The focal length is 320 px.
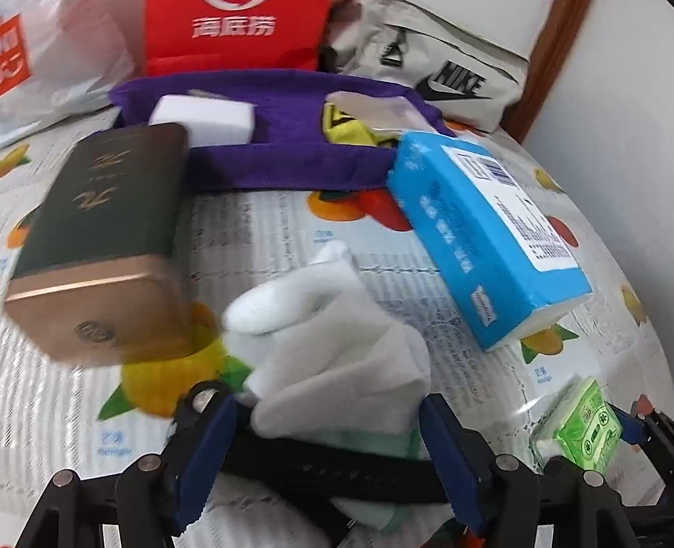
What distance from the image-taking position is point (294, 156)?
20.9 centimetres

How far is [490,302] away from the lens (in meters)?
0.17

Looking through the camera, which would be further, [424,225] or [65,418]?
[424,225]

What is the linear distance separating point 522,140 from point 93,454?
87.2cm

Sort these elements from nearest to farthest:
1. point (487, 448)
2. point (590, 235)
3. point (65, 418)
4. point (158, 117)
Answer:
point (487, 448)
point (65, 418)
point (158, 117)
point (590, 235)

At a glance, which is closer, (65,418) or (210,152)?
(65,418)

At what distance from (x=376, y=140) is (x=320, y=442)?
0.773 feet

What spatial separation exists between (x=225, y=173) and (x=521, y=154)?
510 mm

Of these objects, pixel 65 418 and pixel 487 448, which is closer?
pixel 487 448

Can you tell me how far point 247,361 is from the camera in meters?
0.14

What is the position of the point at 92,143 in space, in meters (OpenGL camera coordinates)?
(-0.137, 0.080, -0.134)

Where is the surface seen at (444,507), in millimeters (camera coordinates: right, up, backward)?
(53, -109, -118)

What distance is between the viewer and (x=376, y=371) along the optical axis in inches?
4.20

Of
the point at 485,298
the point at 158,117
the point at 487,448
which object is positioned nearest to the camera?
the point at 487,448

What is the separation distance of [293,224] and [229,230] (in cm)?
4.2

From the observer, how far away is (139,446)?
0.10 metres

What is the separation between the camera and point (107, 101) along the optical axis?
0.907ft

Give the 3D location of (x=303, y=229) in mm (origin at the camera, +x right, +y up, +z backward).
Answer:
(-22, 29, -210)

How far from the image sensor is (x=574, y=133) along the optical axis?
1.636 ft

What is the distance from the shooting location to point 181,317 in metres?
0.12

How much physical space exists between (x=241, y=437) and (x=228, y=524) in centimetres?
4.1

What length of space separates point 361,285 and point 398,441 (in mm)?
70

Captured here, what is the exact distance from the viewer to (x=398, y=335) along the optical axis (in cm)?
11.7
